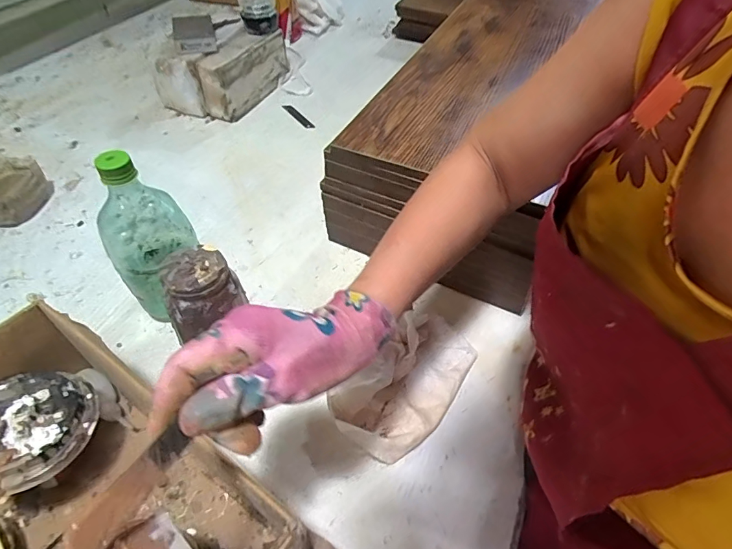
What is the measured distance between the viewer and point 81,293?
557 mm

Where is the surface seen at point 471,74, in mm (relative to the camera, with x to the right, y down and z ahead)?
(150, -285, 624)

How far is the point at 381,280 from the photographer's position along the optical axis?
11.94 inches

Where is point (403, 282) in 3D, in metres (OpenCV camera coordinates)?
(0.027, 0.006, 0.309)

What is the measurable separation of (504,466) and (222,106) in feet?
2.405

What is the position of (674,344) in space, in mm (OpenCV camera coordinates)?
(127, 29, 180)

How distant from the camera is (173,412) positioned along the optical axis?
0.223 m

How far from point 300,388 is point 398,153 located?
1.082 feet

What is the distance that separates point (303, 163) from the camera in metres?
0.770

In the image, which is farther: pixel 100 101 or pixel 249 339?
pixel 100 101

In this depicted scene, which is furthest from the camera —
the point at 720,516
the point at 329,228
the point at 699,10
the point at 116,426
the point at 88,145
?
the point at 88,145

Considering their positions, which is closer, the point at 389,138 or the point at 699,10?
the point at 699,10

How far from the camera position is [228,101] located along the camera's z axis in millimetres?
795

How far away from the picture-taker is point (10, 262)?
584 millimetres

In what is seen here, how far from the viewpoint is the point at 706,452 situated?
0.559 feet

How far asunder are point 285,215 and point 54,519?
43.8 centimetres

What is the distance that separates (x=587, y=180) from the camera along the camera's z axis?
0.284m

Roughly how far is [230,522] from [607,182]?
1.297 ft

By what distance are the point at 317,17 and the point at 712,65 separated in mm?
1098

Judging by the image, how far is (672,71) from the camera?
20.7cm

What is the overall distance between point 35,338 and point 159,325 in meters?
0.142

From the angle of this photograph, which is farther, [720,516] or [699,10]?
[699,10]

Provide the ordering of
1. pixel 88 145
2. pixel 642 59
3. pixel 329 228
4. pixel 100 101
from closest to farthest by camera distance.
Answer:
pixel 642 59 → pixel 329 228 → pixel 88 145 → pixel 100 101
